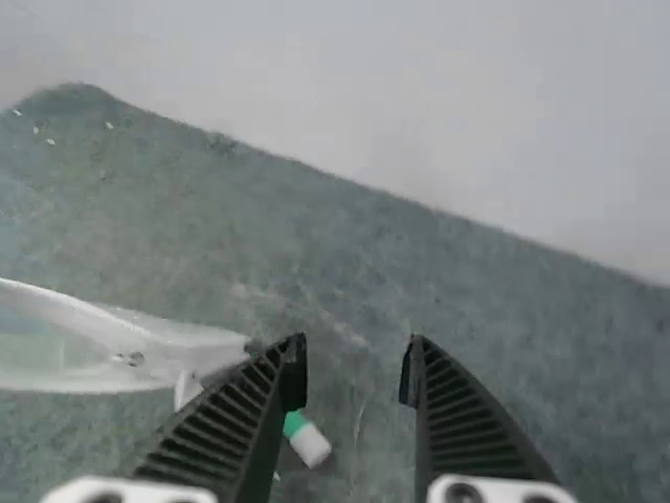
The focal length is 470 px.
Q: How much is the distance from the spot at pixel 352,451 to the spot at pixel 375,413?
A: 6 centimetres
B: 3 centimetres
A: B
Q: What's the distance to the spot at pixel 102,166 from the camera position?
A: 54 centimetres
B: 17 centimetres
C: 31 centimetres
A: A
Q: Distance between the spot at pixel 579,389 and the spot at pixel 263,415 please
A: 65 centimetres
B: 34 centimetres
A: B
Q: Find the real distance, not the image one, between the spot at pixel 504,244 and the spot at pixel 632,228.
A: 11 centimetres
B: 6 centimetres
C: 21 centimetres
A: A
